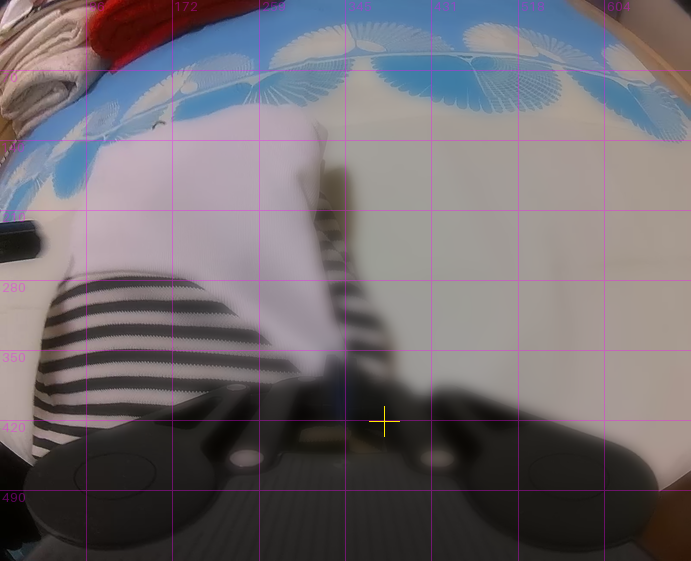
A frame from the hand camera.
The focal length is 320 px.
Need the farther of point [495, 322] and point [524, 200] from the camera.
point [524, 200]
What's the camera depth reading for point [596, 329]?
~7.4 in
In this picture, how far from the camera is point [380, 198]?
~10.2 in
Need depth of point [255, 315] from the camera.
~6.7 in
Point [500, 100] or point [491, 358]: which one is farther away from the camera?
point [500, 100]
